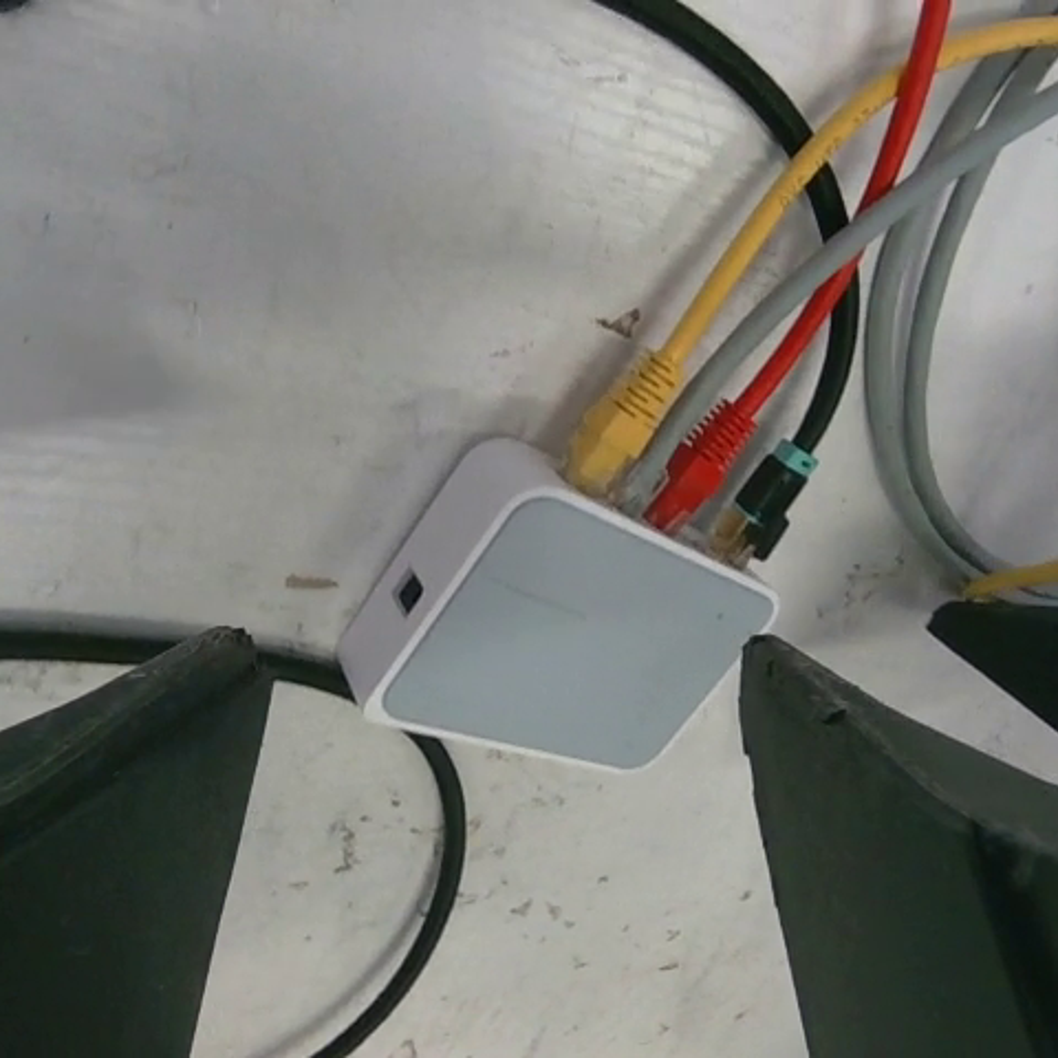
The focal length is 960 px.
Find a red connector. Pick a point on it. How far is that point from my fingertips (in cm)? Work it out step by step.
Where the fingertips would meet: pixel (495, 649), depth: about 14.9 cm
Red connector: pixel (706, 457), depth: about 22.9 cm
Ahead = object depth - fingertip depth = 22.9 - 14.9 = 8.0 cm
Right of the fingertips: about 4.8 cm
Down from the fingertips: about -3.7 cm
Total distance = sqrt(ahead^2 + right^2 + down^2) = sqrt(8.0^2 + 4.8^2 + (-3.7)^2) = 10.0 cm
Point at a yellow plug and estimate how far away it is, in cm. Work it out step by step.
Location: (620, 419)
Edges: (571, 484), (675, 358)
Apparent span = sqrt((675 - 571)^2 + (484 - 358)^2) = 163 px
Real span: about 3.6 cm
Depth = focal length * real span / apparent span = 960 * 3.6 / 163 = 21.2 cm
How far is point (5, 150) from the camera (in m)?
0.147
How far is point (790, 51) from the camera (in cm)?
20.1
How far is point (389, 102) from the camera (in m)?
0.169
